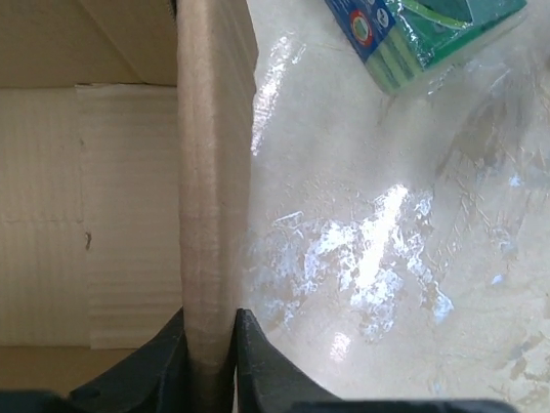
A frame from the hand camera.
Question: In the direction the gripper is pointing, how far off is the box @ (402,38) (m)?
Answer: The forward distance from the fingertips along the approach axis to the box @ (402,38) is 0.182 meters.

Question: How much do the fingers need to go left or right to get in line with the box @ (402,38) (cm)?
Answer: Centering the tool tip on the box @ (402,38) calls for a sideways translation of 11.2 centimeters right.

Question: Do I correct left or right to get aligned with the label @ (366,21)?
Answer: The label @ (366,21) lies to the gripper's right.

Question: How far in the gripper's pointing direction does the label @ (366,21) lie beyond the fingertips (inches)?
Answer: The remaining forward travel before the fingers are even with the label @ (366,21) is 8.4 inches.

